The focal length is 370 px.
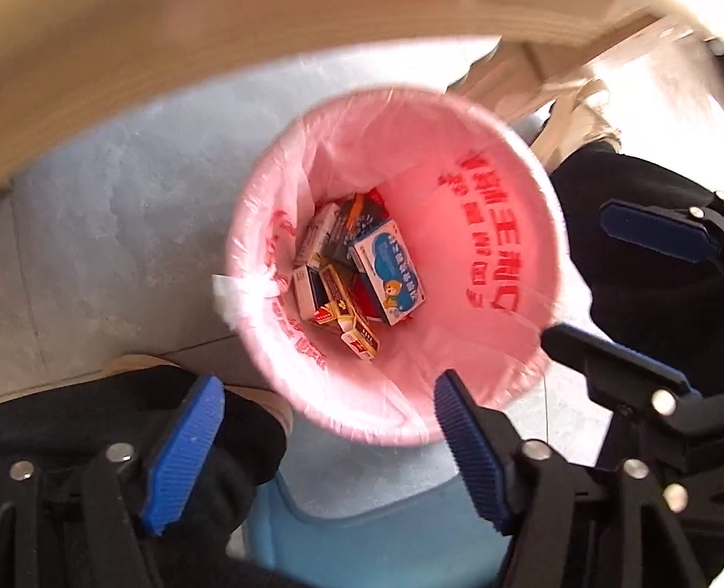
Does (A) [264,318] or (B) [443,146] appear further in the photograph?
(B) [443,146]

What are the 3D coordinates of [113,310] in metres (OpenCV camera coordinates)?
(-0.348, 0.026, 0.437)

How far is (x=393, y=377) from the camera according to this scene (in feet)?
1.13

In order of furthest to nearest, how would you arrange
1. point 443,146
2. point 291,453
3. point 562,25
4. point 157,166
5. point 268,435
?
1. point 291,453
2. point 157,166
3. point 268,435
4. point 443,146
5. point 562,25

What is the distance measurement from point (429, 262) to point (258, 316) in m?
0.27

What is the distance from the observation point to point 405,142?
299 mm

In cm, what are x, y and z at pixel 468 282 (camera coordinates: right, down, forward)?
(11.1, -1.2, 37.7)

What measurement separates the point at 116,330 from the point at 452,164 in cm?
47.6

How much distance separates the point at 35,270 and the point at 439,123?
1.890 feet

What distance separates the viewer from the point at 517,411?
1.977 feet

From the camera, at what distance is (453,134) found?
273mm

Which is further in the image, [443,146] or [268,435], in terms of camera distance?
[268,435]

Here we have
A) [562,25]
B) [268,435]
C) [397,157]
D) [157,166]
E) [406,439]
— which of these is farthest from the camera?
[157,166]

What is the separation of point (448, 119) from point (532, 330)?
18.0 centimetres

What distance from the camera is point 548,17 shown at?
144mm

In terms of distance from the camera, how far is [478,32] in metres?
0.16

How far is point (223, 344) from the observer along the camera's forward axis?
479mm

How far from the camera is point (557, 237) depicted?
0.891 ft

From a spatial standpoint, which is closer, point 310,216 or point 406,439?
point 406,439

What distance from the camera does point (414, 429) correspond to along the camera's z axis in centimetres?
25.3

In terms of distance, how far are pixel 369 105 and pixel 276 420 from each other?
36.6cm

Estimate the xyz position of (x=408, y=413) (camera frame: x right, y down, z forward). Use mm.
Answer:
(36, 92, 274)

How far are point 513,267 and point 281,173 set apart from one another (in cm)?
22.0
